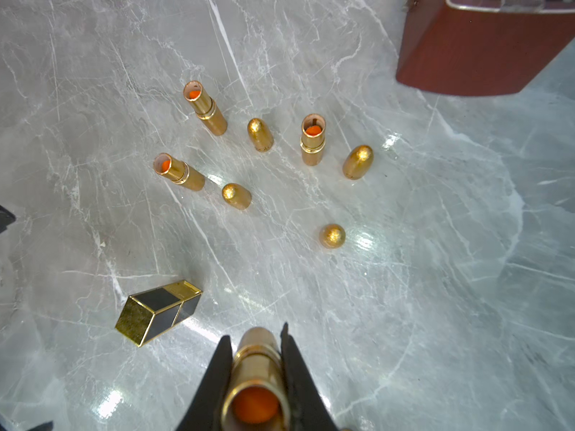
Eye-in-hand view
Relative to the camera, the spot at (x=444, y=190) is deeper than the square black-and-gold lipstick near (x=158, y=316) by 61 millimeters.
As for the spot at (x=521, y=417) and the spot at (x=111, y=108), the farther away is the spot at (x=111, y=108).
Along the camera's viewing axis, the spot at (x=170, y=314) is 170 millimeters out.
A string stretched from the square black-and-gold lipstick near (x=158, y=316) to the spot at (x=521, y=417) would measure 261 millimeters.
